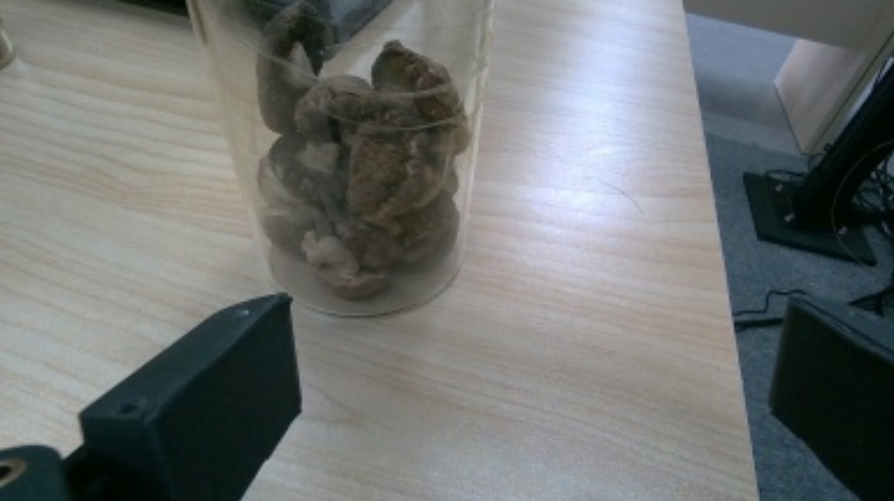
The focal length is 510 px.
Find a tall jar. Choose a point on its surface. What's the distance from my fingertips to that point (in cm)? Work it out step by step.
Where the fingertips would meet: at (530, 316), depth ≈ 11.2 cm
Tall jar: at (349, 75), depth ≈ 10.1 cm
Forward = object depth − fingertip depth = 10.1 − 11.2 = -1.1 cm
Right of the fingertips ≈ -3.7 cm
Down from the fingertips ≈ -4.9 cm
Distance = √(forward² + right² + down²) = √((-1.1)² + (-3.7)² + (-4.9)²) = 6.2 cm
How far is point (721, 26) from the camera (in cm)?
228.0
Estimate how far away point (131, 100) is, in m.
0.208
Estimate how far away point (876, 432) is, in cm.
7.2
